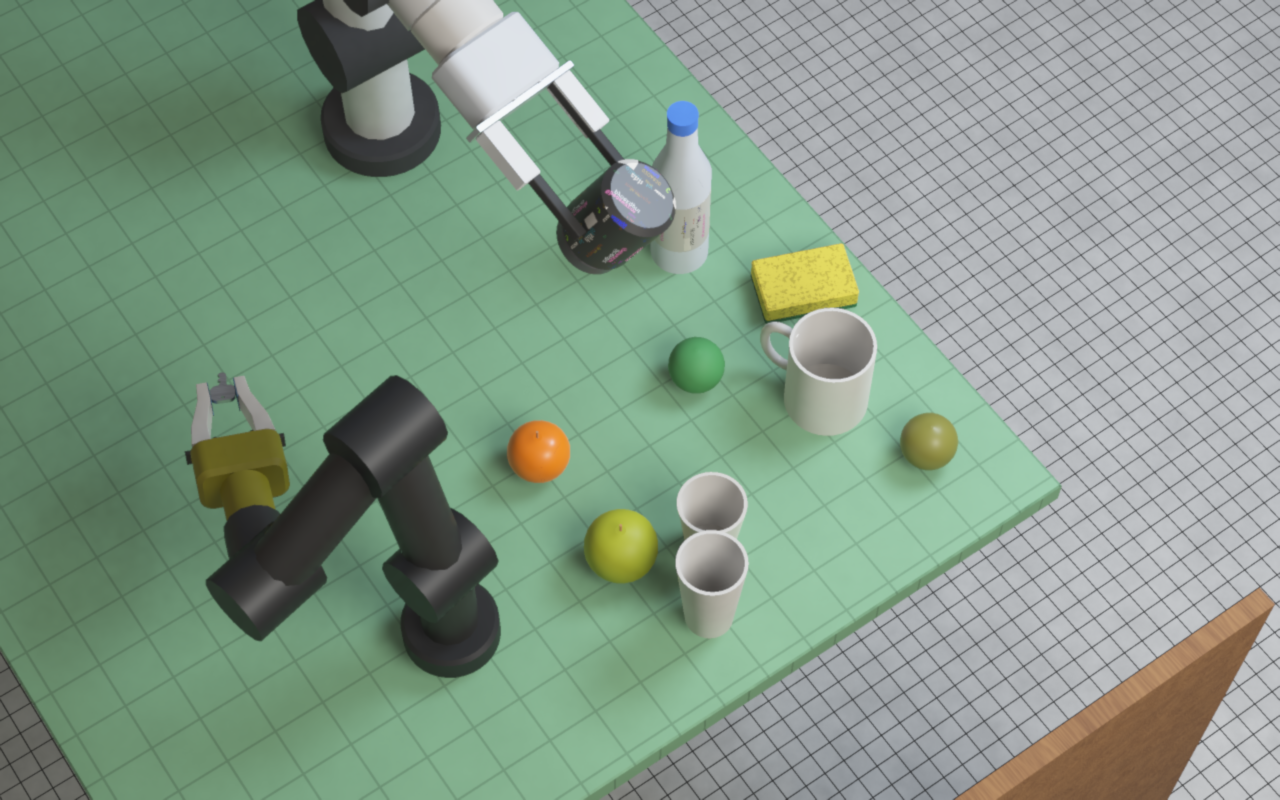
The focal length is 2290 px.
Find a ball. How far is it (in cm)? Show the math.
Location: (929, 441)
Edge pixels: (908, 421), (949, 461)
Span in pixels = √((949 − 908)² + (461 − 421)²) = 57 px
Physical span ≈ 5.5 cm
Distance = focal length × physical span / span in pixels = 2290 × 5.5 / 57 = 221.0 cm
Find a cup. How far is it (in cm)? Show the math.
Location: (711, 504)
Edge pixels: (677, 507), (746, 504)
Span in pixels = √((746 − 677)² + (507 − 504)²) = 69 px
Physical span ≈ 6.5 cm
Distance = focal length × physical span / span in pixels = 2290 × 6.5 / 69 = 215.7 cm
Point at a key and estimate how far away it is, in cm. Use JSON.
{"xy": [222, 391], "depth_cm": 216.3}
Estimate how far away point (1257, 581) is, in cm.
293.1
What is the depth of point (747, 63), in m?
3.36
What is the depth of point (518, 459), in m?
2.21
